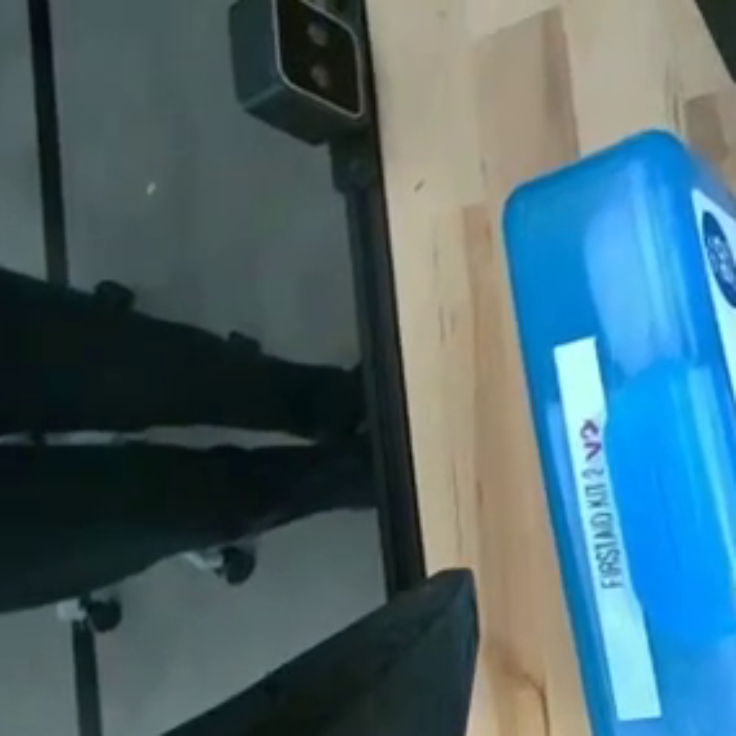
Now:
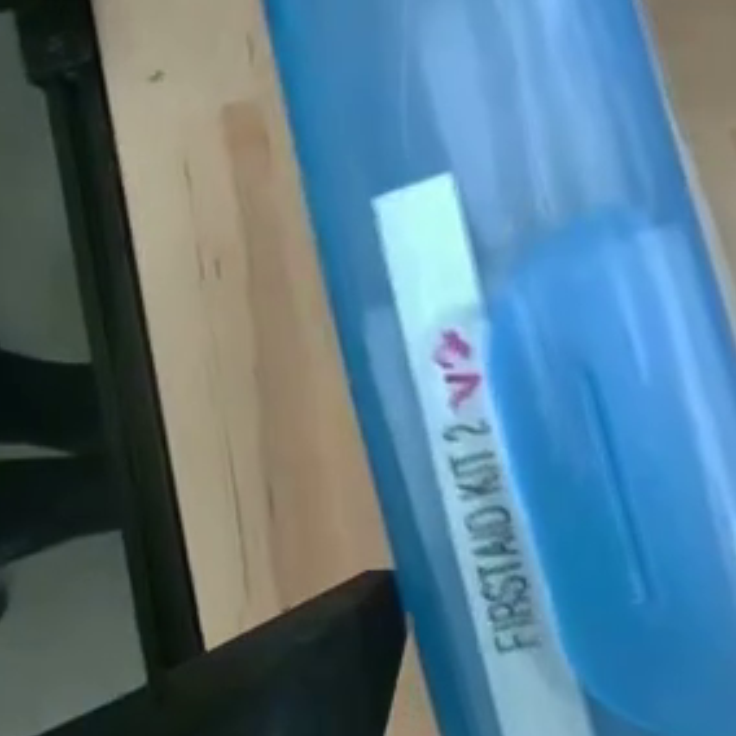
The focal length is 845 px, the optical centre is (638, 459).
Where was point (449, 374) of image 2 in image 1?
[586, 442]
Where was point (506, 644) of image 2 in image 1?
[606, 583]
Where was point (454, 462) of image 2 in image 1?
[587, 488]
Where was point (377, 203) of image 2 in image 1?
[555, 349]
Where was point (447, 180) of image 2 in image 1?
[592, 339]
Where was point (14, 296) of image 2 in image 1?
[276, 305]
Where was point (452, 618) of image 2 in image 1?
[580, 569]
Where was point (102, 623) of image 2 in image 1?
[327, 585]
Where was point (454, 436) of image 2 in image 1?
[587, 475]
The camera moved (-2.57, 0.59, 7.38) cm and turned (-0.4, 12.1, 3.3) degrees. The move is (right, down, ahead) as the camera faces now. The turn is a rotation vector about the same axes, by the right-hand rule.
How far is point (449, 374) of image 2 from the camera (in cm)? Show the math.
In image 1: (586, 442)
Lens distortion: small
Without the rotation = (586, 442) rotated by (0.4, -12.1, -3.3) degrees = (401, 444)
Disparity in y = 444 - 374 = 70 px
Pixels from centre = 444 - 459 = -15 px
Depth = (focal length × move down - pixels from centre × move ahead) / disparity = (845 × 0.59 - (-15) × 7.38) / 70 = (498.55 - (-110.7)) / 70 = 609.25 / 70 = 8.7 cm
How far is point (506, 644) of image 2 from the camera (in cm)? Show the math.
In image 1: (606, 583)
Lens distortion: small
Without the rotation = (606, 583) rotated by (0.4, -12.1, -3.3) degrees = (431, 588)
Disparity in x = 431 - 506 = -75 px
Pixels from centre = 431 - 638 = -207 px
Depth = (focal length × move right - pixels from centre × move ahead) / disparity = (845 × (-2.57) - (-207) × 7.38) / (-75) = (-2171.65 - (-1527.66)) / (-75) = -643.99 / (-75) = 8.6 cm
